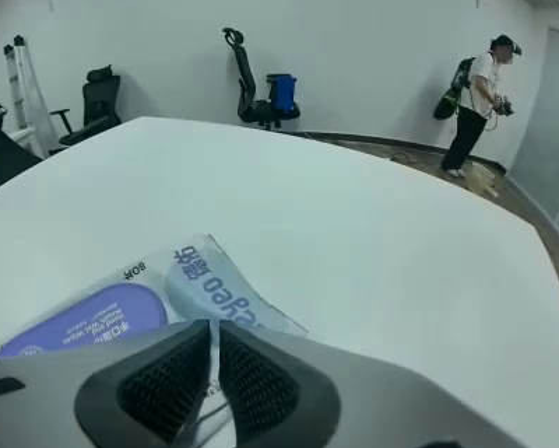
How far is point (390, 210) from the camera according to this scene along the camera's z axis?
0.23 m

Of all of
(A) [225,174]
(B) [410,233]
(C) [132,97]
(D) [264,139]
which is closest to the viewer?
(B) [410,233]

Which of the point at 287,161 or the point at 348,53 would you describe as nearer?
the point at 287,161

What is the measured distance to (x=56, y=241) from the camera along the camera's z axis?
0.443ft

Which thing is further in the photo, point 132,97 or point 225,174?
point 132,97

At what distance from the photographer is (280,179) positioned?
9.78 inches

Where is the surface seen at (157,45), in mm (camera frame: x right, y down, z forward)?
(-1110, -1846, 1481)

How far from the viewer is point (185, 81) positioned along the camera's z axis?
179.3 cm

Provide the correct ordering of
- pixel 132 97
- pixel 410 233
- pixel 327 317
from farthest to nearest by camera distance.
pixel 132 97, pixel 410 233, pixel 327 317

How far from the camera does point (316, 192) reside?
0.23 metres

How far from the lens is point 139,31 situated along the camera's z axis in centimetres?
133.3

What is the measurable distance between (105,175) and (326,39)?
2.46 meters

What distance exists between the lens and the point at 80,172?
232 millimetres

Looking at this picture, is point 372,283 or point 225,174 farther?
point 225,174

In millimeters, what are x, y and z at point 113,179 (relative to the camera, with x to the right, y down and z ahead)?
(-222, -61, 224)

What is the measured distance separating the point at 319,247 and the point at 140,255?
148mm

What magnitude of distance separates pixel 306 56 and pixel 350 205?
2.34m

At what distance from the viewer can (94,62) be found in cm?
135.8

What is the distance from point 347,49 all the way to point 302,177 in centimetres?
243.9

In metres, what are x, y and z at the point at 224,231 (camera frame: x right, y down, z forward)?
(-0.047, 0.007, 0.178)

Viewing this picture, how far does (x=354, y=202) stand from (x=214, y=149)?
0.700 ft

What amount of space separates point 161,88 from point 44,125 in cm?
181.0

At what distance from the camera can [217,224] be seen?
184 mm
